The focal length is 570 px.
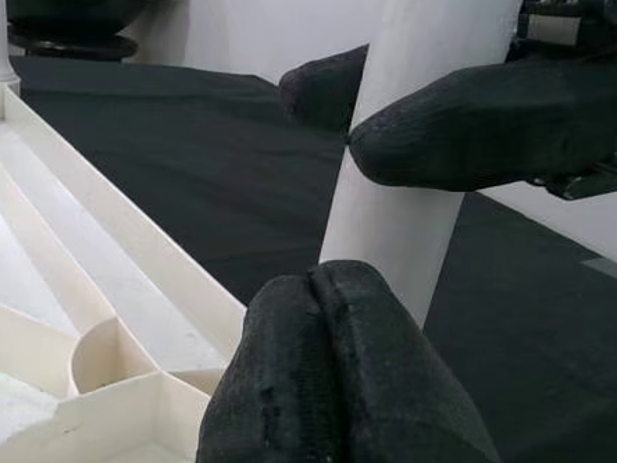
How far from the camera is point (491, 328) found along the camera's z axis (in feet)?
1.196

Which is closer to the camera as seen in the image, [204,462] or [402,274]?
[204,462]

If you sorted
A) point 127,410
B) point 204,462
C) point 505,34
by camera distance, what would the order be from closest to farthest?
point 204,462
point 505,34
point 127,410

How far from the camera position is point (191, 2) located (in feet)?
3.457

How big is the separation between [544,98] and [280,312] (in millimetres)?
85

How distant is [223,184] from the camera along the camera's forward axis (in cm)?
49.0

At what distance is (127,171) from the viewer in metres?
0.464

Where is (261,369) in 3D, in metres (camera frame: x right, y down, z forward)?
(-0.005, 0.016, 0.067)

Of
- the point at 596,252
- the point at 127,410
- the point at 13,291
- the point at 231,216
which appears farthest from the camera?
the point at 596,252

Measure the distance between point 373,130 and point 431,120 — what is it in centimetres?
1.3

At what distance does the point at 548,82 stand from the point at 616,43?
0.118 feet

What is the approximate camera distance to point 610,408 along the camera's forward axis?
31.0cm

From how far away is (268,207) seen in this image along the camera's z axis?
1.529ft

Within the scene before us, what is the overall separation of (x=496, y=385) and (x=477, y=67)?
0.221 metres

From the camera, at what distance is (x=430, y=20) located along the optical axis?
5.47 inches

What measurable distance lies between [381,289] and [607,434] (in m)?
0.265

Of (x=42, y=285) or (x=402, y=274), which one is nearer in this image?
(x=402, y=274)

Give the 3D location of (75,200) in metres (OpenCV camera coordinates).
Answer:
(-0.147, -0.020, 0.352)

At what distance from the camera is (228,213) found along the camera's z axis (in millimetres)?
436

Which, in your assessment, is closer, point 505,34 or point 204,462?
point 204,462

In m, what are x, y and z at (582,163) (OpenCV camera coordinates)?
(0.067, -0.017, 0.141)

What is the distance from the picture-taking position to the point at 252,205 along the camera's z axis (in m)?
0.465

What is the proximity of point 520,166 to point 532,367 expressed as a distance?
9.27 inches
